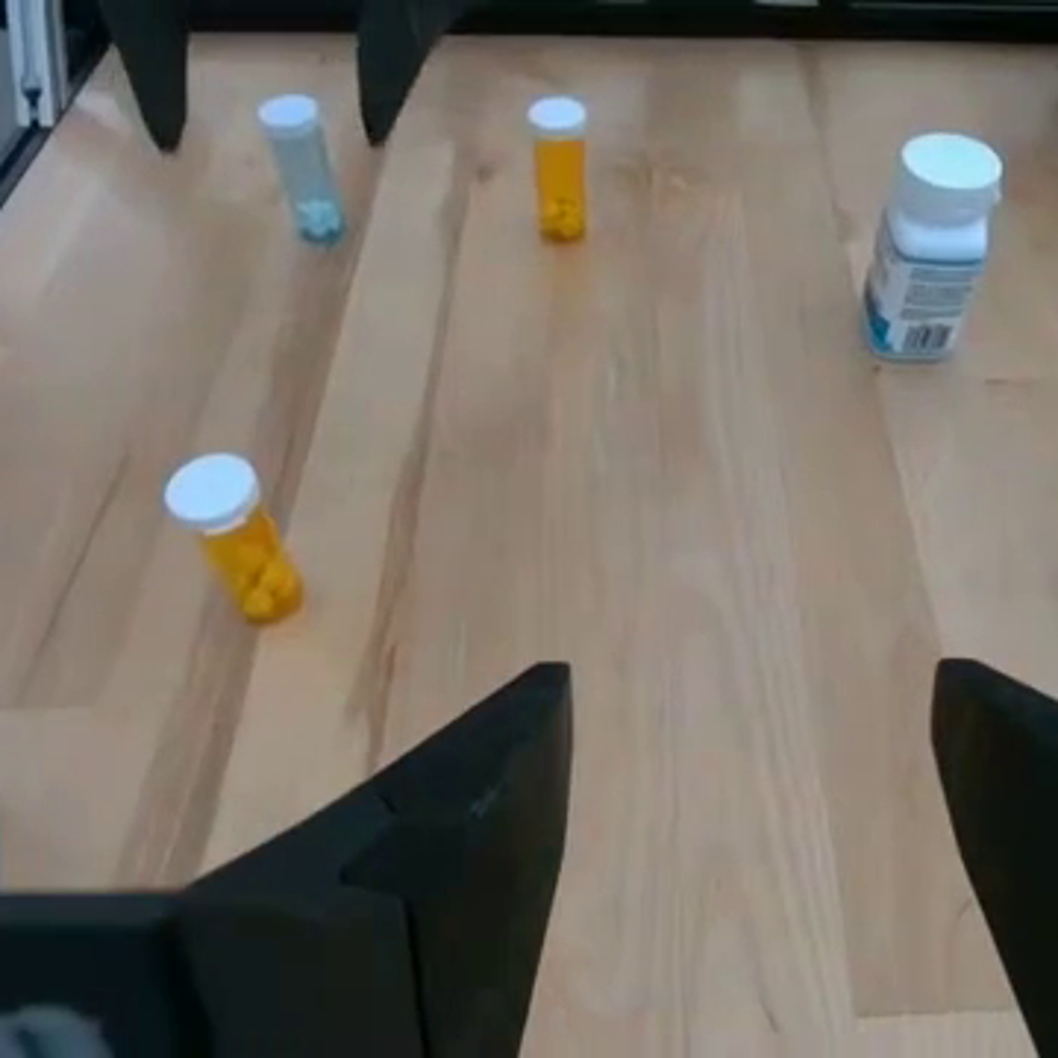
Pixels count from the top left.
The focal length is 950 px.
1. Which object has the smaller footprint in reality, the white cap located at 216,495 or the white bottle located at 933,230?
white cap
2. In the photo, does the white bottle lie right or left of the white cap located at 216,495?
right
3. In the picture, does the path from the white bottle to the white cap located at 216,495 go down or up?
down
